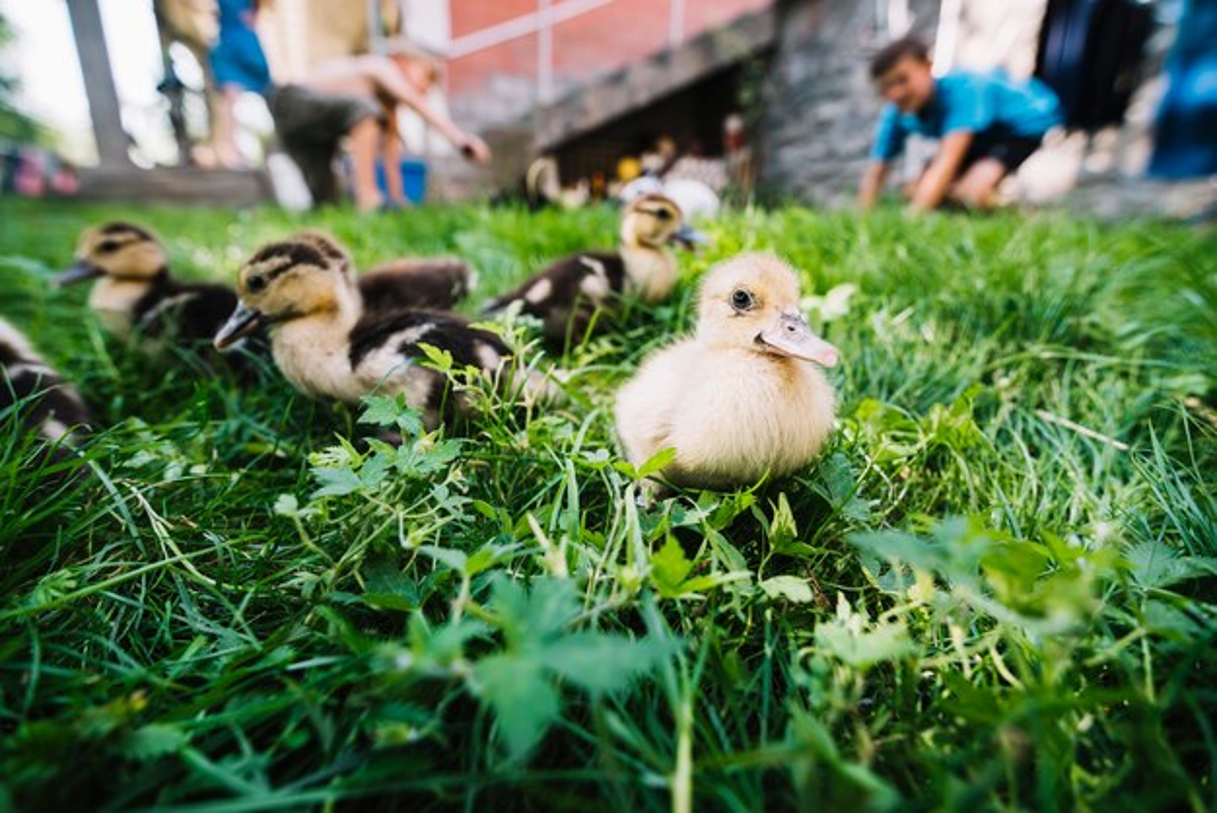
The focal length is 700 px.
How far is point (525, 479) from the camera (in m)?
0.708
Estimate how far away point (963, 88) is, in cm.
215.4
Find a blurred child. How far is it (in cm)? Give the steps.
Location: (360, 121)
Edge pixels: (278, 135), (438, 109)
Size in pixels = sqrt((438 - 278)**2 + (135 - 109)**2) = 162 px
True size ~ 55.0 cm
Distance from the camera = focal length * true size / size in pixels = 700 * 55.0 / 162 = 237.7 cm
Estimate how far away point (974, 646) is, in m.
0.567
